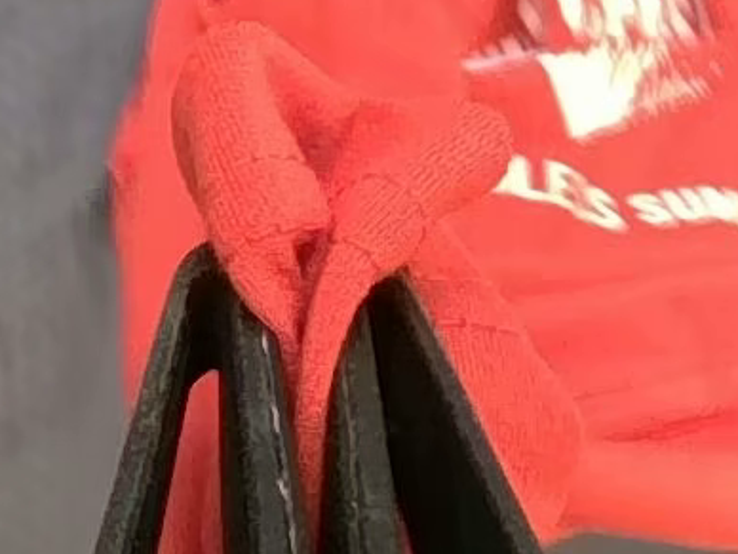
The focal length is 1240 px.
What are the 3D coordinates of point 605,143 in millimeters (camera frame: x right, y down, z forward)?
(65, -37, 365)

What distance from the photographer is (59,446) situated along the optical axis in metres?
0.319

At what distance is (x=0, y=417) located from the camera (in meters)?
0.312

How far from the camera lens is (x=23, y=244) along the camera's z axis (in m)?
0.319

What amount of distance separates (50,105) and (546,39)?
140 mm

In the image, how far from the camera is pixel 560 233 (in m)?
0.348

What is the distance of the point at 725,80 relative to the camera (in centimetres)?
38.4

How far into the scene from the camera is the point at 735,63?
15.23 inches

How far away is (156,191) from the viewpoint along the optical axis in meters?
0.326

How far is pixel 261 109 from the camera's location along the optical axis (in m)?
0.114

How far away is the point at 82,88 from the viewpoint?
0.336m

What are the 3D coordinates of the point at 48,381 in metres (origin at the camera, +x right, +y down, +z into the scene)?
(-0.084, 0.027, 0.318)

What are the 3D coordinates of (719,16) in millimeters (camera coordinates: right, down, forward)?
(102, -77, 389)
